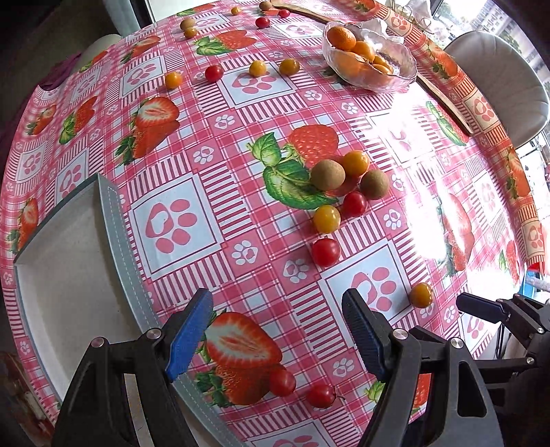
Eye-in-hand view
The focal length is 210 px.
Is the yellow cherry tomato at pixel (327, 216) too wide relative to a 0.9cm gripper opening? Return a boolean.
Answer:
True
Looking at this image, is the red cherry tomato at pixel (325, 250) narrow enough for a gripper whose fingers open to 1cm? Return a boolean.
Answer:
False
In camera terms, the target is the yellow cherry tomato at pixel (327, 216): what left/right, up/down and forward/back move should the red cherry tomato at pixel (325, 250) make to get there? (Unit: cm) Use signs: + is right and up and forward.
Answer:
0.2, 2.4, 0.2
